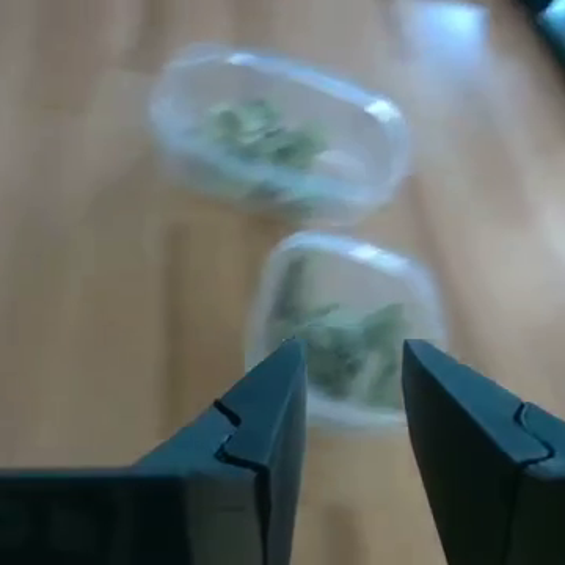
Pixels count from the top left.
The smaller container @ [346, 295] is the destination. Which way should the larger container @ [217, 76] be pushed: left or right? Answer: right
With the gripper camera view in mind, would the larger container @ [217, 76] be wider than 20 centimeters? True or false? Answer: false
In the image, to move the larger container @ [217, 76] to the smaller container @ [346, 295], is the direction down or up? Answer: down
